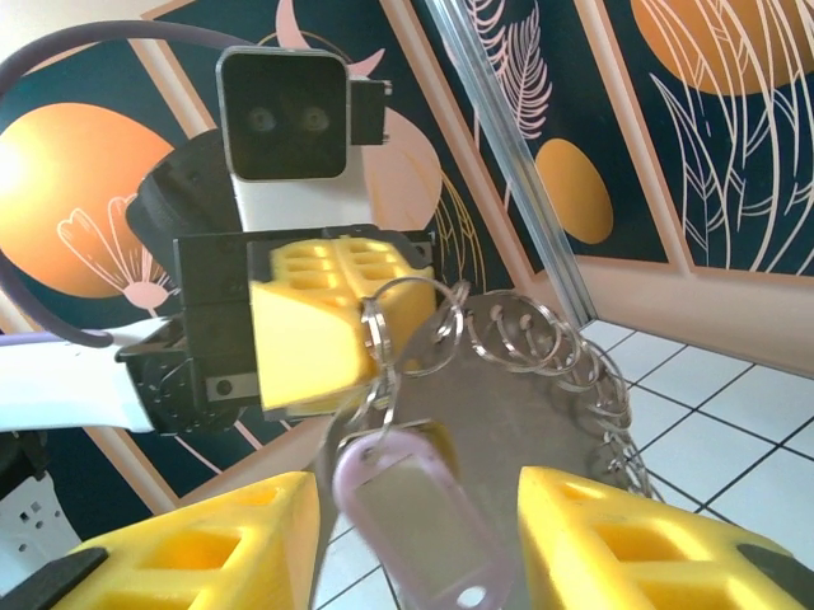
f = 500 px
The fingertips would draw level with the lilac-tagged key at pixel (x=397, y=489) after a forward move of 0.009 m.
